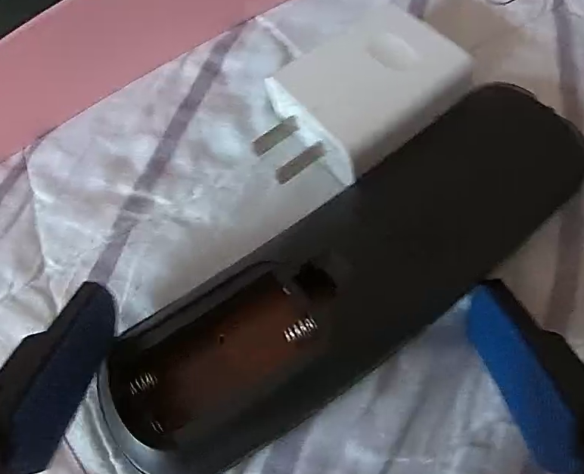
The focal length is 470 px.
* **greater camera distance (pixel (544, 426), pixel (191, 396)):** Pixel (191, 396)
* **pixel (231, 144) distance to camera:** 141mm
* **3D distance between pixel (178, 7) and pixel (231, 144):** 56mm
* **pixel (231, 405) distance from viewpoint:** 98mm
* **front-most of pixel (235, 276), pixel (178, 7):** Pixel (235, 276)
